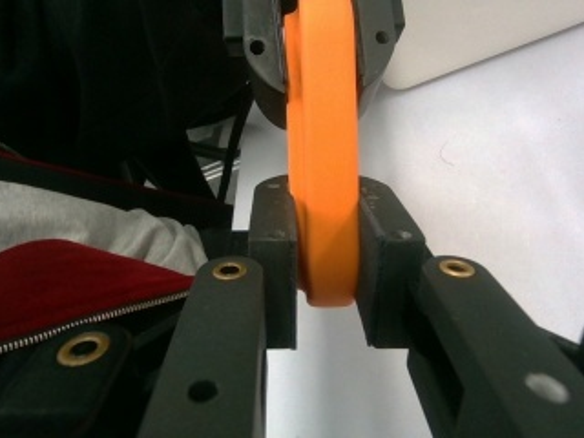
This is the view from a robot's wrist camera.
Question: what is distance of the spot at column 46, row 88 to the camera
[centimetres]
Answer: Roughly 31.7 centimetres.

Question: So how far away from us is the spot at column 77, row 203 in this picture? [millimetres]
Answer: Maybe 316 millimetres.

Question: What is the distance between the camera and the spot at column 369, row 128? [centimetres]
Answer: 32.1 centimetres, roughly.

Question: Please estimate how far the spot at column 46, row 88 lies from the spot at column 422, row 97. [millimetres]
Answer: They're about 301 millimetres apart.

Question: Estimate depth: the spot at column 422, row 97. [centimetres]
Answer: Approximately 31.4 centimetres.

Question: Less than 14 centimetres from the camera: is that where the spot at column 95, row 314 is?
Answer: No

